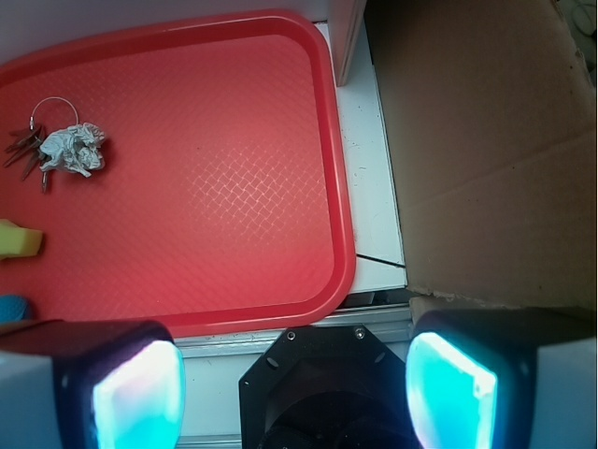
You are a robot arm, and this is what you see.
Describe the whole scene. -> A red tray with a textured surface lies on a white surface, with a few small items towards its left side. Brown cardboard fills the right of the view. A dark gripper with glowing cyan lights shows along the bottom edge.
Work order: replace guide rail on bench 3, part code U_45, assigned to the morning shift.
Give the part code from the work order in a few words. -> Part code U_45
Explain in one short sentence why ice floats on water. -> Ice floats because it is less dense than liquid water.
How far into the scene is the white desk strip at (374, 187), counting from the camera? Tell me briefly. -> 0.305 m, roughly.
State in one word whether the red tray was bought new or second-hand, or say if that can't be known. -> Unknown
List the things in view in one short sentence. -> There is a red tray, a crumpled pale wad, a wire ring with small metal pieces, a yellow-green block, a blue object, brown cardboard and parts of a gripper.
